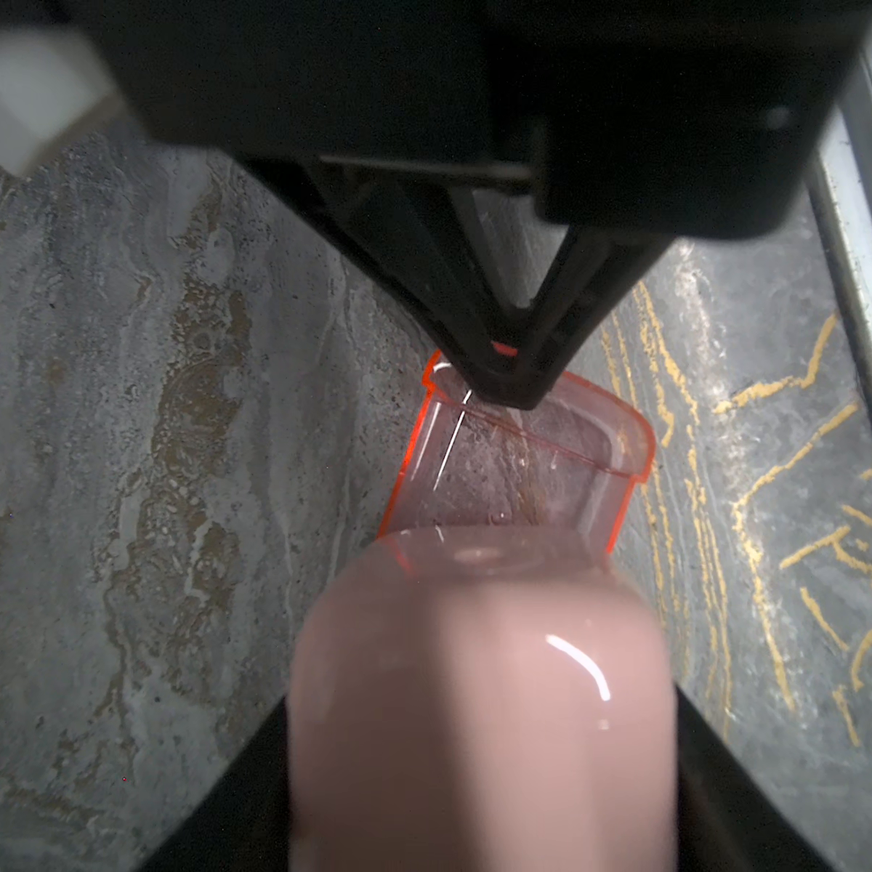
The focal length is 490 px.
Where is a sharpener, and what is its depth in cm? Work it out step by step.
Location: (514, 473)
Edge pixels: (409, 444), (642, 481)
Size in the image = sqrt((642 - 409)^2 + (481 - 444)^2) = 236 px
Actual size: about 6.7 cm
Distance from the camera = focal length * actual size / size in the image = 490 * 6.7 / 236 = 13.9 cm
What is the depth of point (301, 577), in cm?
14.3
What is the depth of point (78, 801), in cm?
14.6
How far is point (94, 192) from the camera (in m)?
0.157
